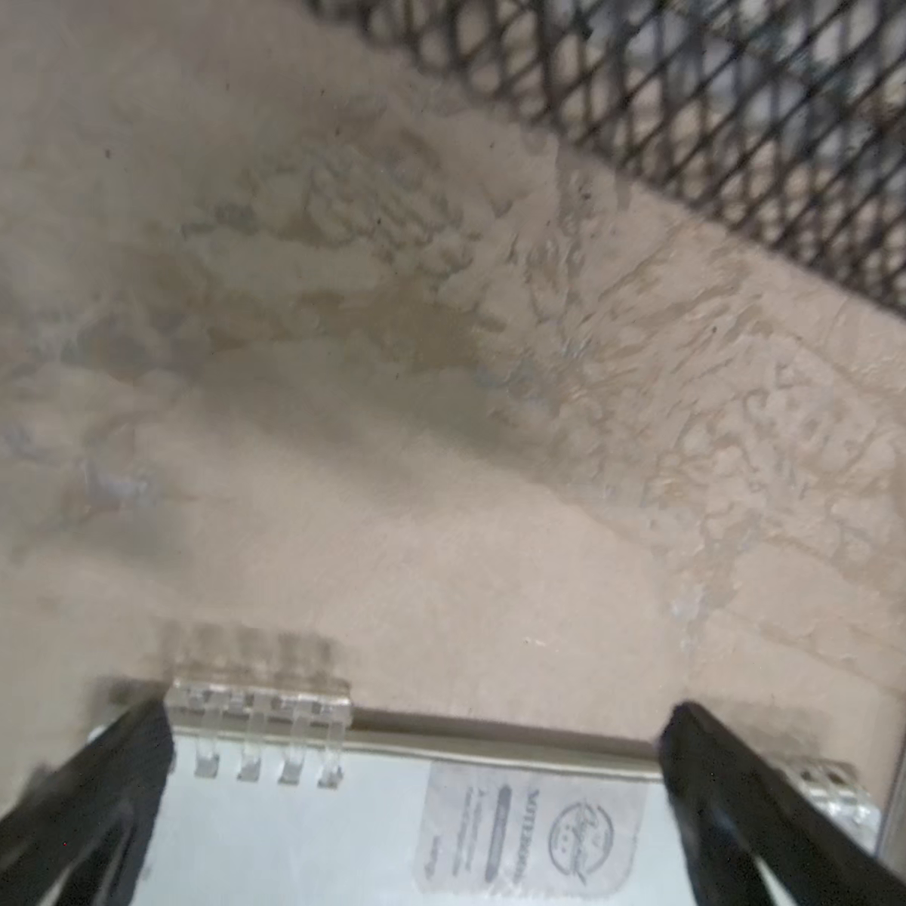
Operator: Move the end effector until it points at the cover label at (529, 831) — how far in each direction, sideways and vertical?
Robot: Right by 27 mm, down by 55 mm.
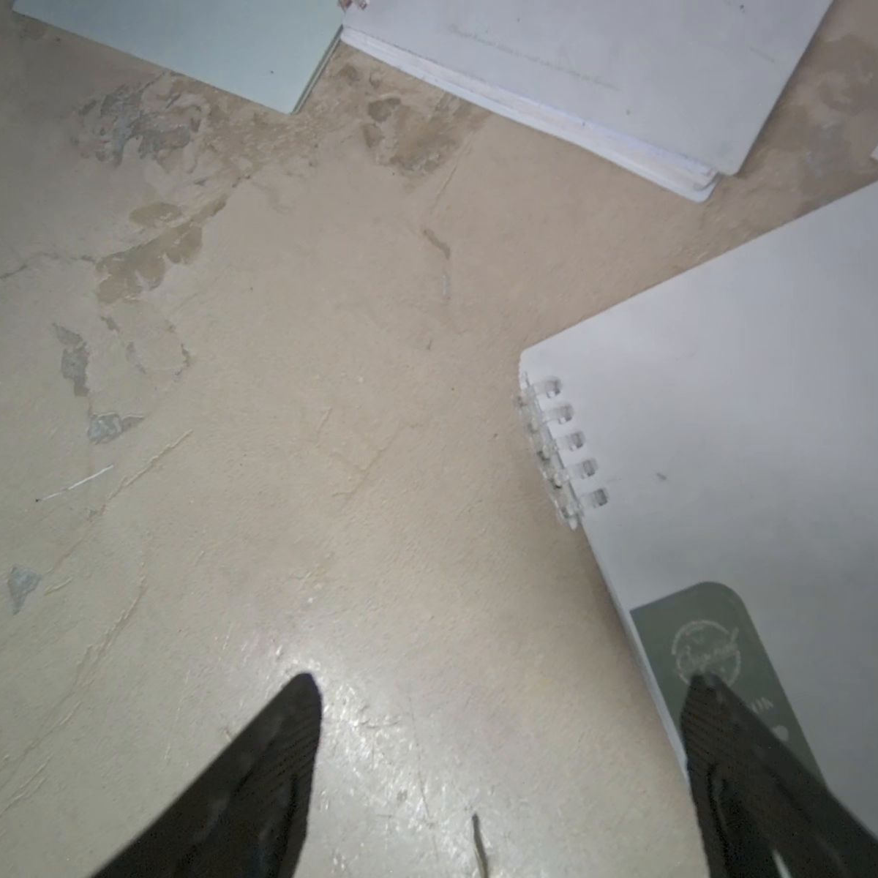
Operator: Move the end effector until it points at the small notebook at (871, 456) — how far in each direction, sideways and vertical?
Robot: Right by 114 mm, up by 13 mm.
